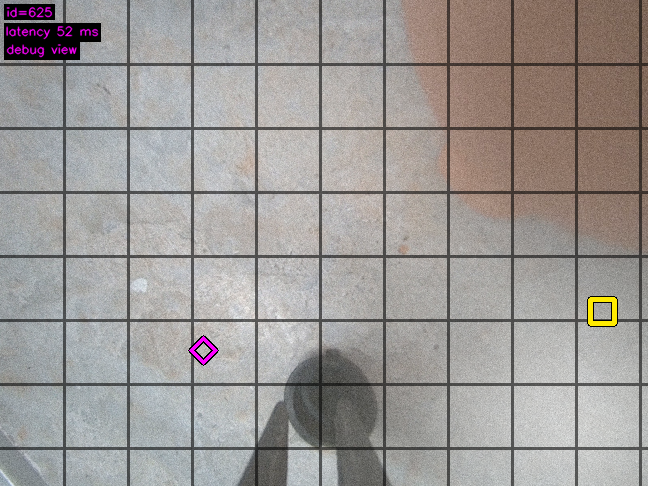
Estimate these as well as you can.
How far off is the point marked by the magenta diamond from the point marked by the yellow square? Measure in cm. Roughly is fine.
15

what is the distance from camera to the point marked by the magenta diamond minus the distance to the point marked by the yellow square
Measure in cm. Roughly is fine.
3

